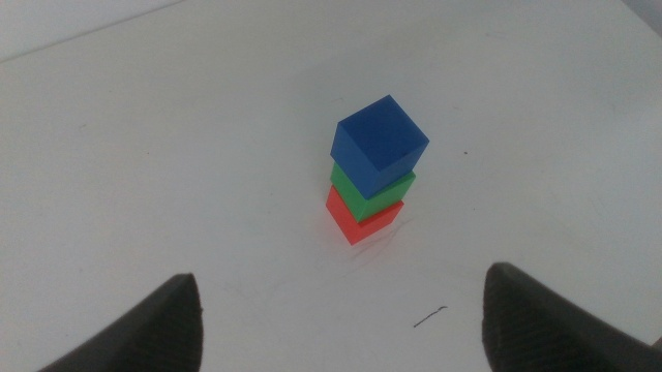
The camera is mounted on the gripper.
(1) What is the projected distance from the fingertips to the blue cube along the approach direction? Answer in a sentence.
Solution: The forward distance from the fingertips along the tool axis to the blue cube is 23.1 centimetres.
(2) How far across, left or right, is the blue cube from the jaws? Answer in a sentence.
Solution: The left/right displacement of the blue cube relative to the tool tip is 3.2 centimetres right.
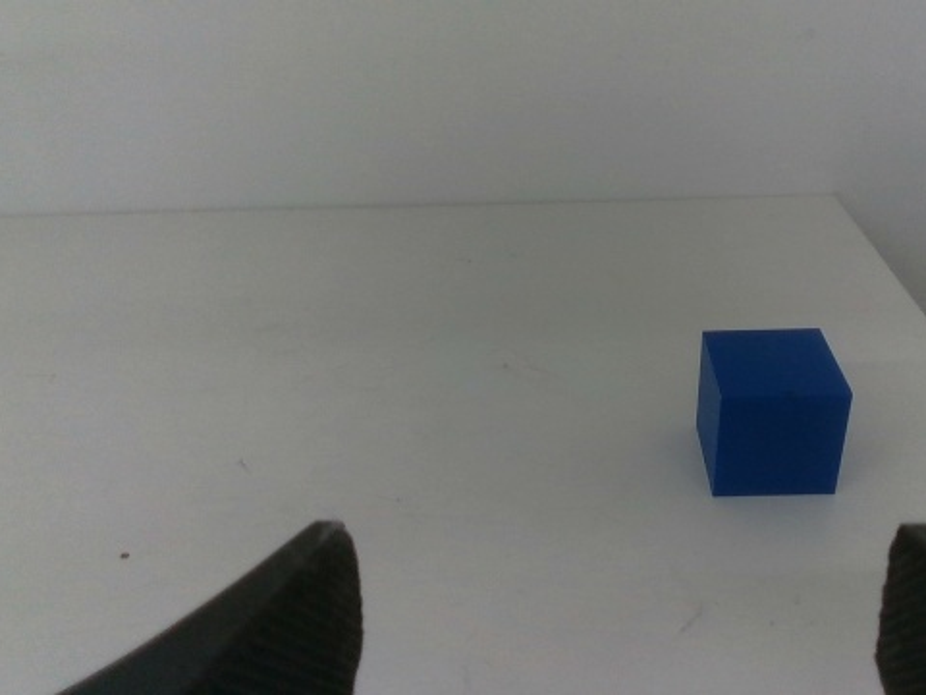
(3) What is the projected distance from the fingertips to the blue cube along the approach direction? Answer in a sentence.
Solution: The forward distance from the fingertips along the tool axis to the blue cube is 21.6 centimetres.
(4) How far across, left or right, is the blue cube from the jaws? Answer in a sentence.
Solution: The left/right displacement of the blue cube relative to the tool tip is 6.9 centimetres right.
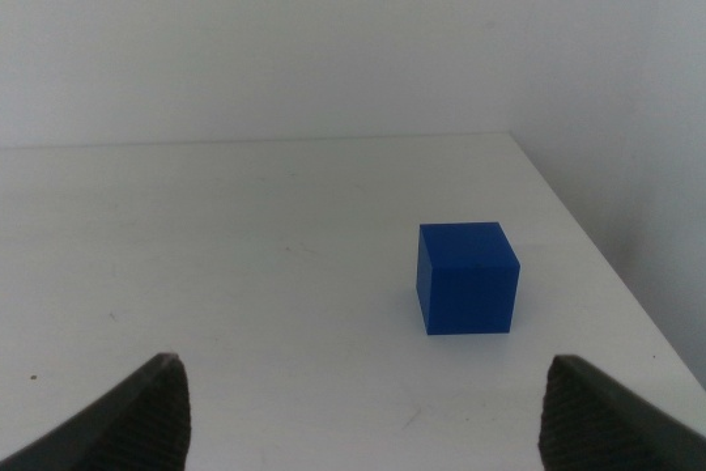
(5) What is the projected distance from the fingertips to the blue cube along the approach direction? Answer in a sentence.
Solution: The forward distance from the fingertips along the tool axis to the blue cube is 21.3 centimetres.
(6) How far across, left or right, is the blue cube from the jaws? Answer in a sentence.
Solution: The left/right displacement of the blue cube relative to the tool tip is 6.9 centimetres right.
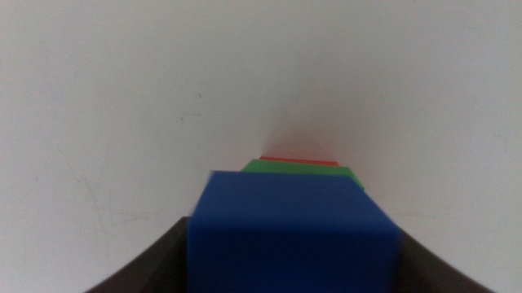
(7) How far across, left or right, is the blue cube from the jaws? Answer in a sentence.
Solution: The left/right displacement of the blue cube relative to the tool tip is 0.2 centimetres right.
